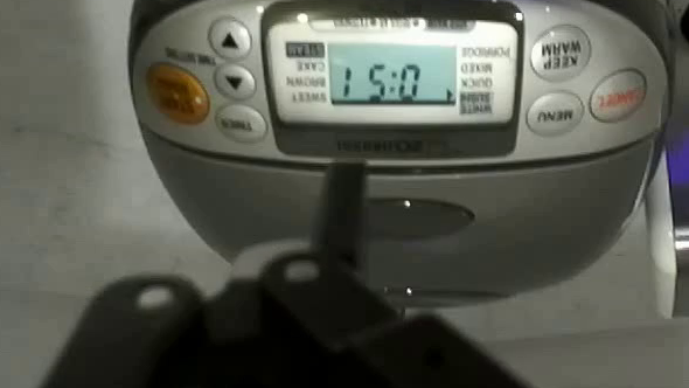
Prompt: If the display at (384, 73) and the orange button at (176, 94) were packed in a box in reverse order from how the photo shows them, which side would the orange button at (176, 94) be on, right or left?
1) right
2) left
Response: 1

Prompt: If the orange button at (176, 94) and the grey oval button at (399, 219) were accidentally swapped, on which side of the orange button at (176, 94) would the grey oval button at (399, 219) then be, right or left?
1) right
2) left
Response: 2

